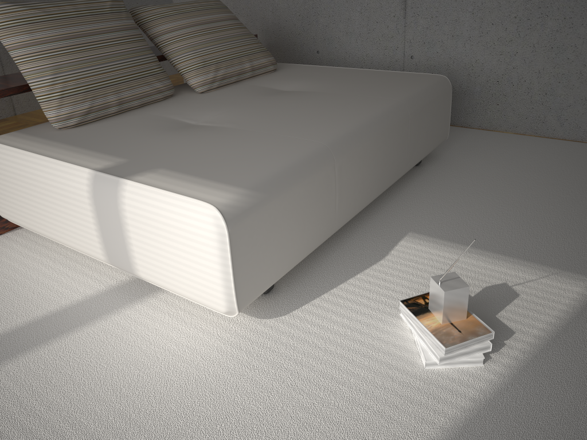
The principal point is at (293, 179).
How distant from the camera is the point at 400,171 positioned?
8.94 feet

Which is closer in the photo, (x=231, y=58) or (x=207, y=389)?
(x=207, y=389)

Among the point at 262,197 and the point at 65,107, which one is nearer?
the point at 262,197

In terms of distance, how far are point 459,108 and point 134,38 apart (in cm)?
238

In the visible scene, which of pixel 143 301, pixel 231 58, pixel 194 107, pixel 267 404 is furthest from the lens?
pixel 231 58

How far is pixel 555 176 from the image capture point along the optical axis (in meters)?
2.92

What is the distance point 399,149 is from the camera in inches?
104

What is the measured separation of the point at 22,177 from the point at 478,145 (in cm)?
277

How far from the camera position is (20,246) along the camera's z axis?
2.50m

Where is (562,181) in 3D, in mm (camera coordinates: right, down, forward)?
(1519, 10, 2860)

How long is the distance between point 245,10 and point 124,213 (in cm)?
326

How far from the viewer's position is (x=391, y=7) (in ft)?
12.7

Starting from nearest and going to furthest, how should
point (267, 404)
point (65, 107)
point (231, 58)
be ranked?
point (267, 404), point (65, 107), point (231, 58)

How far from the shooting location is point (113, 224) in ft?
6.35

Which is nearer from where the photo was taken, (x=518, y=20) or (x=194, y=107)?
(x=194, y=107)

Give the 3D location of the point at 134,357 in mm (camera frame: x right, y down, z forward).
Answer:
(-543, 607, 1730)

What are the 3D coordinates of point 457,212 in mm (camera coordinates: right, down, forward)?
(832, 170, 2577)

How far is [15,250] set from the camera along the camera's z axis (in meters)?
2.46

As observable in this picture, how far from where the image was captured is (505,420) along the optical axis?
4.65ft

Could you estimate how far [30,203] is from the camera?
2.29 m

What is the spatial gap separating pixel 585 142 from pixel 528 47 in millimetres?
746

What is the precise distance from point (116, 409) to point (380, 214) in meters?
1.55

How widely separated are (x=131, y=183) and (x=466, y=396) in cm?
130
